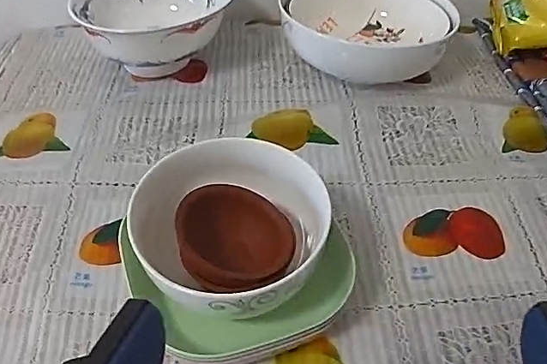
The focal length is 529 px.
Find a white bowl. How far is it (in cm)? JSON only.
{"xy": [238, 304], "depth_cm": 27.2}
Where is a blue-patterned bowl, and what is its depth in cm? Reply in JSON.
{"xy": [153, 11], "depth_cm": 57.5}
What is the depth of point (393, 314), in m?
0.35
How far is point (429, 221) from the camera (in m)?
0.42
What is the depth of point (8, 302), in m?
0.31
